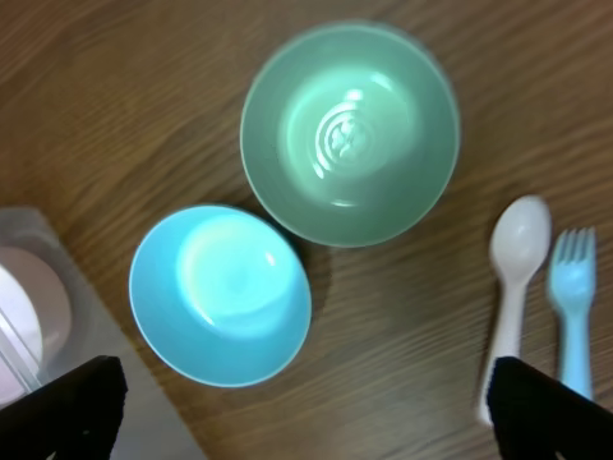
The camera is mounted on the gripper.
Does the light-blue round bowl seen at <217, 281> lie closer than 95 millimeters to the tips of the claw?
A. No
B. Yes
A
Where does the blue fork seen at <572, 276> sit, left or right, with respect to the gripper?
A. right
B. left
A
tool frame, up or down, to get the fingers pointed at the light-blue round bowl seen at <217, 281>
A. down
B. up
A
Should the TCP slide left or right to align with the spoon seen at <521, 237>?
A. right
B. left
A
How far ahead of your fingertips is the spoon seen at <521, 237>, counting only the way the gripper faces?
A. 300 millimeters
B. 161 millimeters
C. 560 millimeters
B
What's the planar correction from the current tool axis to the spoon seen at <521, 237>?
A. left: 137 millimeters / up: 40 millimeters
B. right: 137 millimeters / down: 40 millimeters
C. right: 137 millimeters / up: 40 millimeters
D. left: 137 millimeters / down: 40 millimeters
B
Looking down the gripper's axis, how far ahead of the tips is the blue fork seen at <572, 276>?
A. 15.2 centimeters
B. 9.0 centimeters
A
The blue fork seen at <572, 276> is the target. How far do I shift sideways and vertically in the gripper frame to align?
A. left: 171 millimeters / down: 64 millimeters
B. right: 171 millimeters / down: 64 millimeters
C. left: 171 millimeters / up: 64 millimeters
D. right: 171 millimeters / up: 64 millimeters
B
